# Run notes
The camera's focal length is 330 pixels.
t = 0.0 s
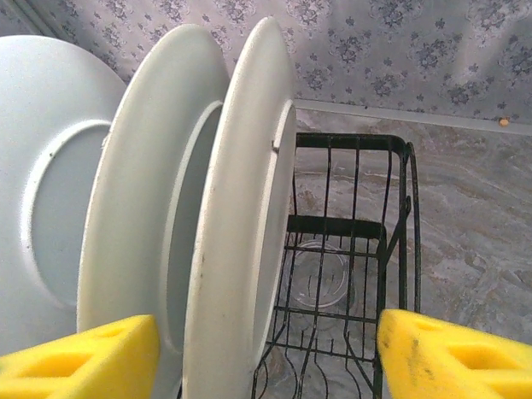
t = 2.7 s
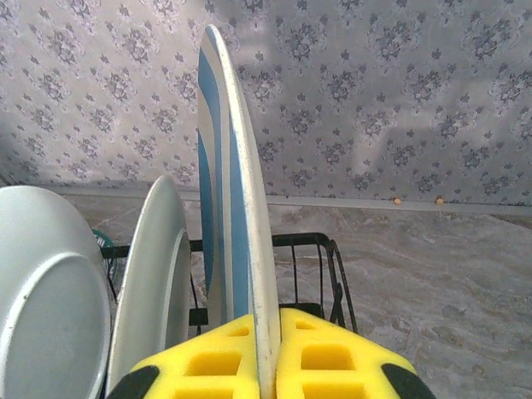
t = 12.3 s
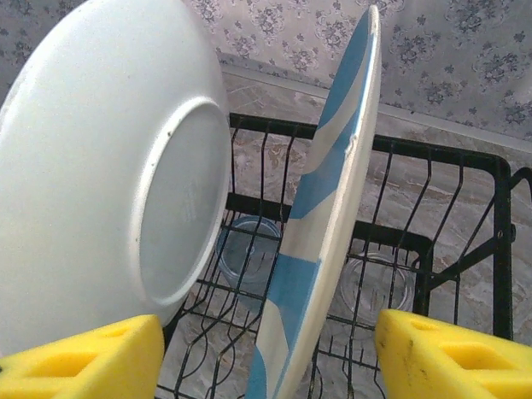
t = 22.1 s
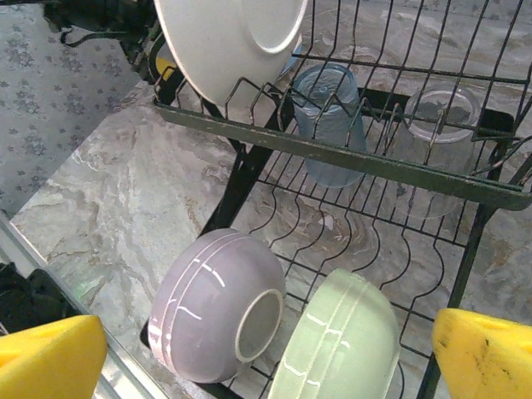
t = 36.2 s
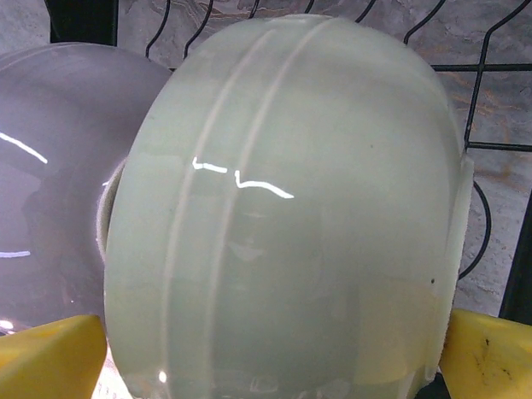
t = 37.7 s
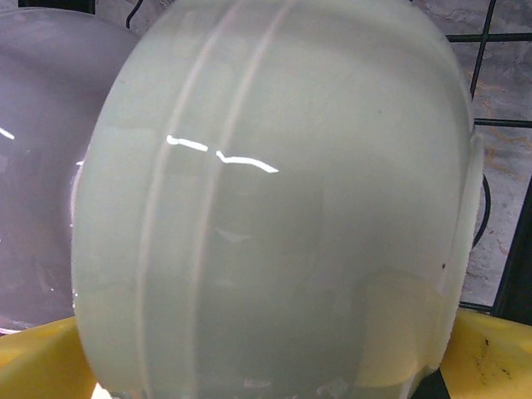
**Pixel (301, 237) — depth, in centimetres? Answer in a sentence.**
That's 6.0 cm.

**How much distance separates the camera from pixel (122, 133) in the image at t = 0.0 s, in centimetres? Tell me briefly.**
9.8 cm from the camera.

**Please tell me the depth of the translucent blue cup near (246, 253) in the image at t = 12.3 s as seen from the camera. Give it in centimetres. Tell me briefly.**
29.8 cm from the camera.

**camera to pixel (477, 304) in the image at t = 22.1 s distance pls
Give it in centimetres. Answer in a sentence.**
Pixel (477, 304) in the image at t = 22.1 s sits about 35.6 cm away.

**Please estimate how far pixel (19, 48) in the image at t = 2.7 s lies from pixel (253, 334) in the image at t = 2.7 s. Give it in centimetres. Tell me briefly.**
approx 61.1 cm

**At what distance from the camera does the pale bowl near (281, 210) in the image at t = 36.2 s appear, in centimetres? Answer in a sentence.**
I'd say 6.1 cm.

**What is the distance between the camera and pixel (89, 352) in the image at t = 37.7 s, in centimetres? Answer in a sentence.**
The camera is 7.2 cm from pixel (89, 352) in the image at t = 37.7 s.

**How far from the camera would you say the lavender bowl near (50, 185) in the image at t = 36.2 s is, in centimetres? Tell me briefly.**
11.5 cm or so.

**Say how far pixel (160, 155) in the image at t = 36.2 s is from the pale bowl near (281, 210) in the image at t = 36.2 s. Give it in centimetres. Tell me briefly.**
approx 2.7 cm

